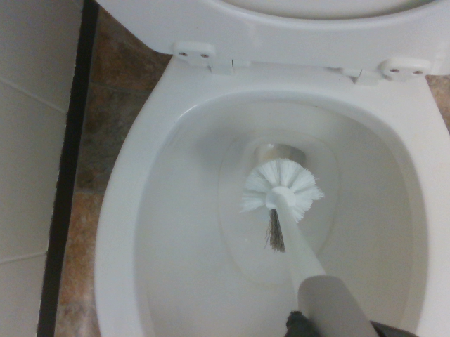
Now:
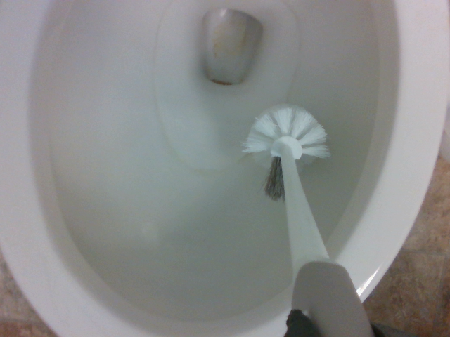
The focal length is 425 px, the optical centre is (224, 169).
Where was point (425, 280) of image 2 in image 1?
out of view
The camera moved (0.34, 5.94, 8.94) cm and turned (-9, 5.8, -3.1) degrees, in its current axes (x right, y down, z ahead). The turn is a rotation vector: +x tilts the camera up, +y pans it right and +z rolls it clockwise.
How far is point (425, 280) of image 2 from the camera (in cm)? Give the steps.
Match in image 1: out of view, so can't triangulate
Depth ≈ 70.5 cm
